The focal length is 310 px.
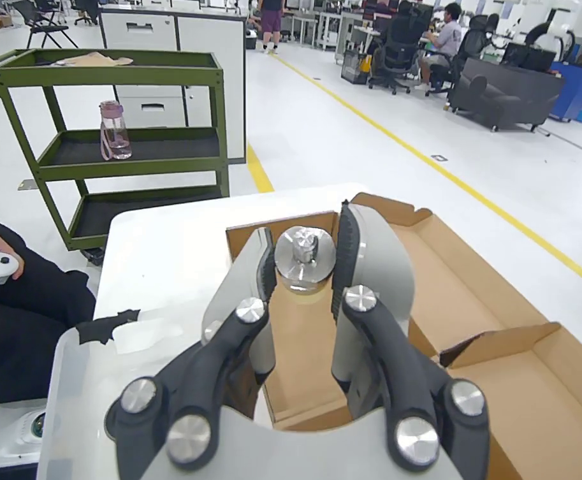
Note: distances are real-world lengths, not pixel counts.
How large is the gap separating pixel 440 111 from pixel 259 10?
333.0 cm

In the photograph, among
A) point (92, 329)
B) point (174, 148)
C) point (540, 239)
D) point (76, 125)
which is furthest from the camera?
point (76, 125)

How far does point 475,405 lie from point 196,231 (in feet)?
2.015

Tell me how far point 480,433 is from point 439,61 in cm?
483.1

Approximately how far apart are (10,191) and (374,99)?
3.413 meters

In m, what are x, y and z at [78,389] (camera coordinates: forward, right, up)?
(0.358, -0.243, -0.170)

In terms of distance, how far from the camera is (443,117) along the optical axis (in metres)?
3.121

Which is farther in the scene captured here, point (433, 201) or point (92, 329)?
point (433, 201)

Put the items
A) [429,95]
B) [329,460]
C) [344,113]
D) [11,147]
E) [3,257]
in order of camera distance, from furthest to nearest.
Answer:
[429,95], [344,113], [11,147], [3,257], [329,460]

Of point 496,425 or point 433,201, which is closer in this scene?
point 496,425

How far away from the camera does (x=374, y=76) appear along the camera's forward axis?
12.822ft

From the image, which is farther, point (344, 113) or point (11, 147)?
point (344, 113)

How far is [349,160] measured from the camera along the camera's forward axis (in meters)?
2.209

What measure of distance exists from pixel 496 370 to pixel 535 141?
3.389m

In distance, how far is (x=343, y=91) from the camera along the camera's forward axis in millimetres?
3661

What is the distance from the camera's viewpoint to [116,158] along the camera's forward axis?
121.5cm

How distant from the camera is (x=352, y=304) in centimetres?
8.6

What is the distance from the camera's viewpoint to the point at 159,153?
126.1 centimetres

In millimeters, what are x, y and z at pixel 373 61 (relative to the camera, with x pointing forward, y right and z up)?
(3821, 1067, 2369)

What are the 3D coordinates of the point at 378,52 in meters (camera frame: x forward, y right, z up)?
(3.728, 1.113, 2.438)

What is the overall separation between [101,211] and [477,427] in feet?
5.400

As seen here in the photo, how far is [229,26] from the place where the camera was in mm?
1561

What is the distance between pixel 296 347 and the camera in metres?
0.439
